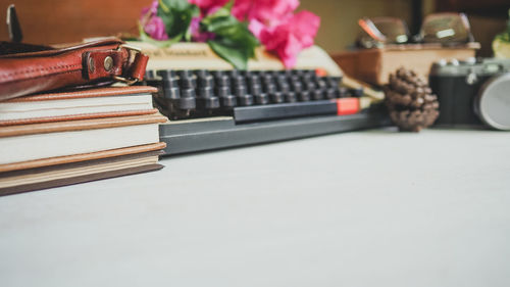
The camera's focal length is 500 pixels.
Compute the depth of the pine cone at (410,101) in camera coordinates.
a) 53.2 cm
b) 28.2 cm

a

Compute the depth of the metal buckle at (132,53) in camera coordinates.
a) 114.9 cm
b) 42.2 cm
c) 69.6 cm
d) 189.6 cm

b

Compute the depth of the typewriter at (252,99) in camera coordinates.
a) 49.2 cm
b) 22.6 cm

a

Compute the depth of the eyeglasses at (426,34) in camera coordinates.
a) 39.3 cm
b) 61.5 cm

b

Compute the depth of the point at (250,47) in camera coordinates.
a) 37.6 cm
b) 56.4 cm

b

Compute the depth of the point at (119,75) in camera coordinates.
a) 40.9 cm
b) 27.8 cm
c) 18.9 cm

a

